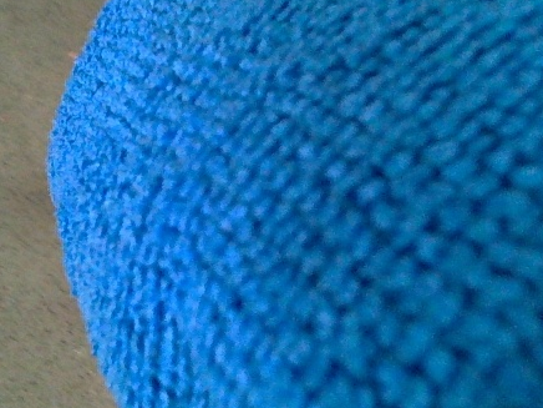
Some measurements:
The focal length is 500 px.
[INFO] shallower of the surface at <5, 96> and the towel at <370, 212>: The towel at <370, 212>
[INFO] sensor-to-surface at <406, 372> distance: 7.0 cm
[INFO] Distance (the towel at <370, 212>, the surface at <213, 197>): 3.0 cm
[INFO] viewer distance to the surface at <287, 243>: 8.6 cm
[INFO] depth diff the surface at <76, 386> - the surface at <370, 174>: 26.3 cm
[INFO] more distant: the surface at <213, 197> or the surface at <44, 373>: The surface at <44, 373>
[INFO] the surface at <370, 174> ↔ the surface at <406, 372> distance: 3.1 cm
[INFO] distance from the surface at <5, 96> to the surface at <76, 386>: 21.8 cm
